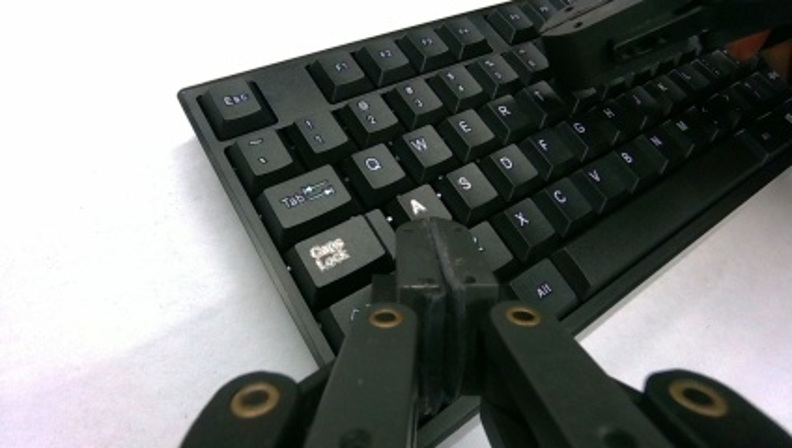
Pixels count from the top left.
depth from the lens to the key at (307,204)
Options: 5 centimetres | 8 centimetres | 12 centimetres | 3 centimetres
12 centimetres
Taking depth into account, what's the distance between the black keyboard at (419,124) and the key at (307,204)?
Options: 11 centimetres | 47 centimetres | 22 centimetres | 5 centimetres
5 centimetres
